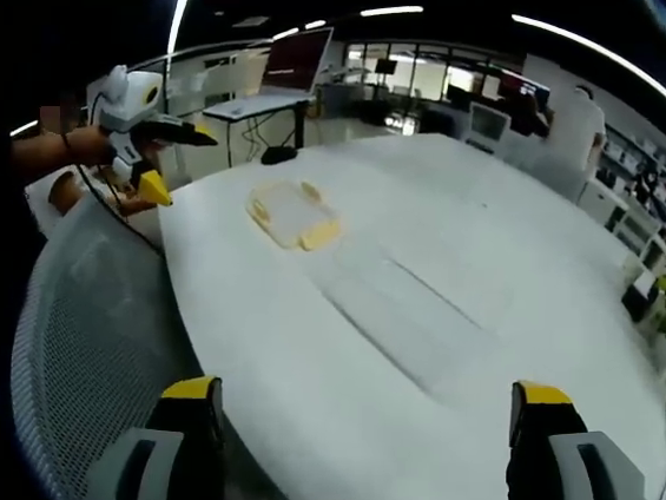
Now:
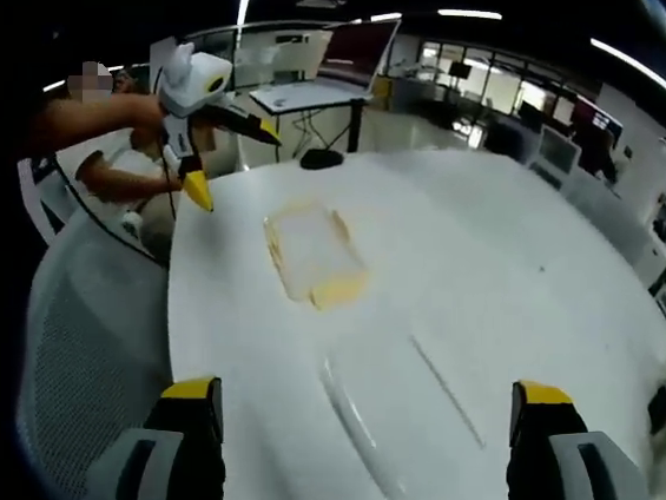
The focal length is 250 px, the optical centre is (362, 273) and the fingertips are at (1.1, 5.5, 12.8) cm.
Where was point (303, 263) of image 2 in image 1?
[288, 222]
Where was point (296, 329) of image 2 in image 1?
[293, 267]
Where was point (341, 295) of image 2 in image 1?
[325, 237]
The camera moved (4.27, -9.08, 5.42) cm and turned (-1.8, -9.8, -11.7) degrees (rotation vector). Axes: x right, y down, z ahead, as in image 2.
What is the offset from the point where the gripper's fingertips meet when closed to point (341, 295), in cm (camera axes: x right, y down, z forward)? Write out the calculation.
Same point in image 1: (325, 237)
Lens distortion: small
With the camera's turn undone = (325, 237) rotated by (1.8, 9.8, 11.7) degrees = (376, 227)
Disparity in y = 227 - 295 = -68 px
Pixels from centre = 227 - 273 = -46 px
Depth = (focal length · move down - pixels from centre · move ahead) / disparity = (250 · (-9.08) - (-46) · 5.42) / (-68) = (-2270 - (-249.32)) / (-68) = -2020.68 / (-68) = 29.7 cm
Right of the camera = (x - centre x) · depth / focal length = (341 - 362) · 29.7 / 250 = -2.5 cm
Down from the camera = (y - centre y) · depth / focal length = (295 - 273) · 29.7 / 250 = 2.6 cm
Offset = (right, down, depth) - fingertips = (-2.5, 2.6, 29.7) - (1.1, 5.5, 12.8) = (-3.6, -2.9, 16.9) cm
Would the fingertips close on that exact spot? no
